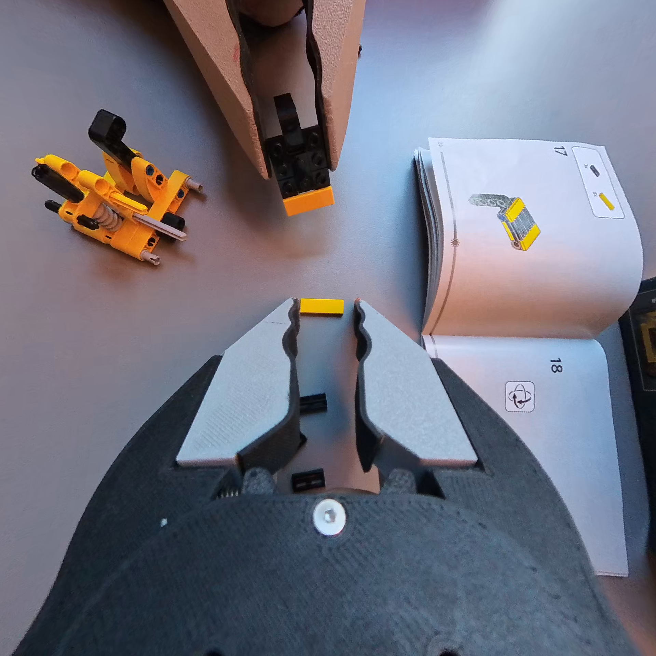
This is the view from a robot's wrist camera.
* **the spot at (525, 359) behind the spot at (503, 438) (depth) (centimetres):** 8
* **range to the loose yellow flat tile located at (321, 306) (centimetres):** 15
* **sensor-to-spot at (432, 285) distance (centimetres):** 14
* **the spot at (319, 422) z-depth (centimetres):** 15
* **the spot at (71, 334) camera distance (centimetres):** 15
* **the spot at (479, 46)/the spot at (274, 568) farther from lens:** spot at (479, 46)
